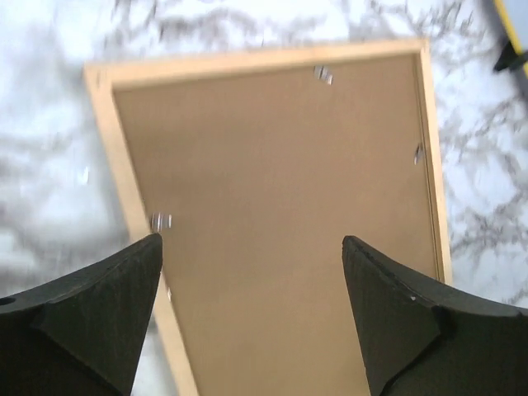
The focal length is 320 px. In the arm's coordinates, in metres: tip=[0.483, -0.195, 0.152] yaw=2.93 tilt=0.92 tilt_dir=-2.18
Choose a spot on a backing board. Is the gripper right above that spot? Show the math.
Backing board: at (270, 162)
Going straight down, the gripper lands at: (187, 218)
Error right in the image: about 0.076 m
Error up in the image: about 0.047 m
Image right, in the arm's axes = (cos(yaw), sin(yaw)) = (cos(2.93), sin(2.93)) = (-0.978, 0.210)
Image up, in the arm's axes = (-sin(yaw), cos(yaw)) = (-0.210, -0.978)
Move = error right * image right + error up * image up = 0.076 * (-0.978, 0.210) + 0.047 * (-0.210, -0.978) = (-0.084, -0.030) m
New position = tip + move = (0.483, -0.195) + (-0.084, -0.030) = (0.399, -0.225) m
Distance to move = sqrt((-0.084)^2 + (-0.030)^2) = 0.089 m
Lined up (within 0.02 m)? 0.089 >= 0.02, so no
